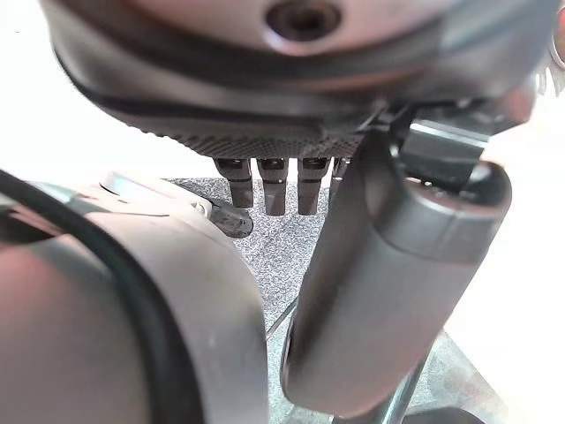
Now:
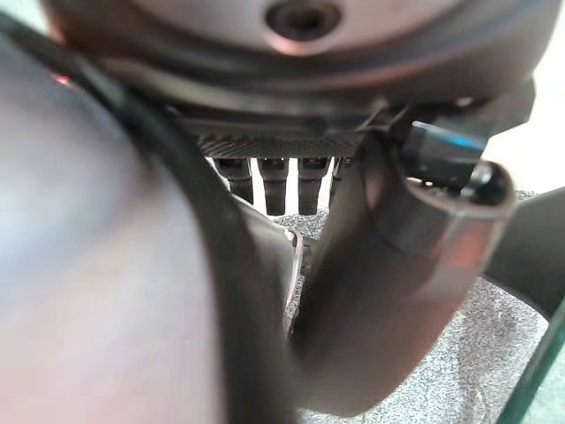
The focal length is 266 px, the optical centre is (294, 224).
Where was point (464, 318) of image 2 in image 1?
hidden
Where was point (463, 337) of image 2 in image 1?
hidden
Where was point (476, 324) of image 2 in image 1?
hidden
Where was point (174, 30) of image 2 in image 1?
on the gripper
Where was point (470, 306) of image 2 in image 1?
hidden
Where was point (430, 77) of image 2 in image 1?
on the gripper
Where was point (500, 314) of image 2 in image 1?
hidden
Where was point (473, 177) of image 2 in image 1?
on the gripper
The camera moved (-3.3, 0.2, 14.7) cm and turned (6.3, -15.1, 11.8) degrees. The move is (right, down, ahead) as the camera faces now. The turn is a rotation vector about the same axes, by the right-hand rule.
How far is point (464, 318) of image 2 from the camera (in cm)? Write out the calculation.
In image 1: hidden, so can't triangulate
Depth by eye ≈ 50.4 cm
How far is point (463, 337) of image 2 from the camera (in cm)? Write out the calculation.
In image 1: hidden, so can't triangulate
Depth by eye ≈ 50.2 cm
